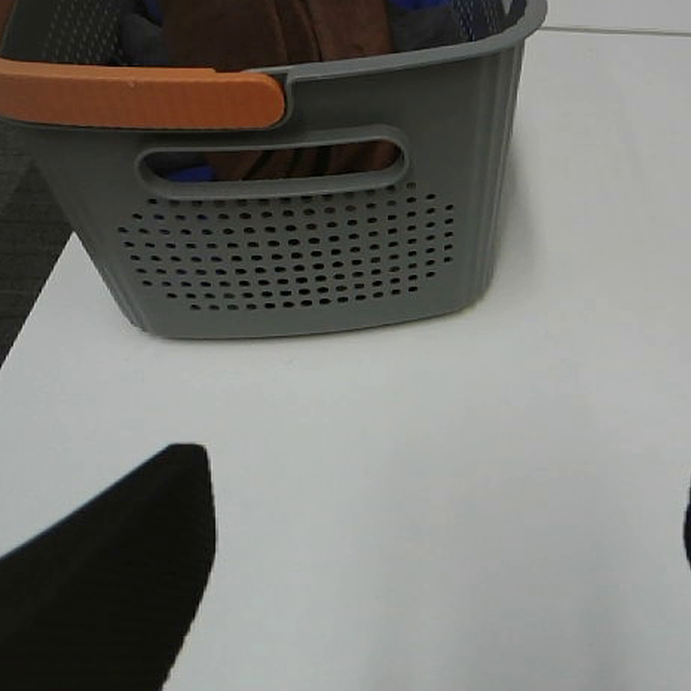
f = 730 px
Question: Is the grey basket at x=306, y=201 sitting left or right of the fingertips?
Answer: left

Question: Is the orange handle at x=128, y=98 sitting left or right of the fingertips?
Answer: left

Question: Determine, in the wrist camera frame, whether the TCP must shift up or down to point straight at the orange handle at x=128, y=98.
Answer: up

